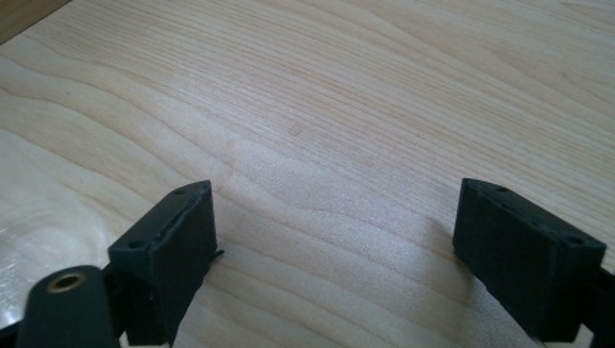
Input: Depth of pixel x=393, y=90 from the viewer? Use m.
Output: 0.135 meters
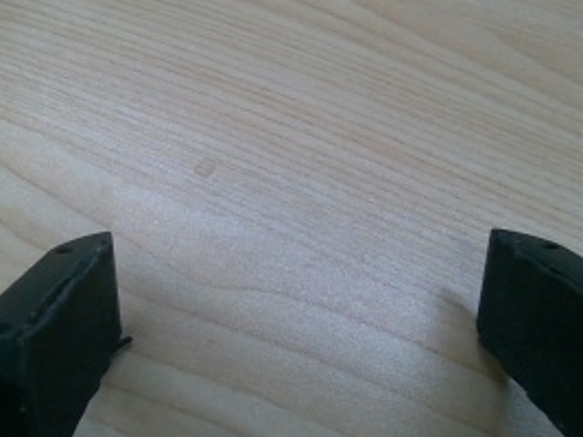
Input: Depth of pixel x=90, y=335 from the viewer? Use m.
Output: 0.073 meters
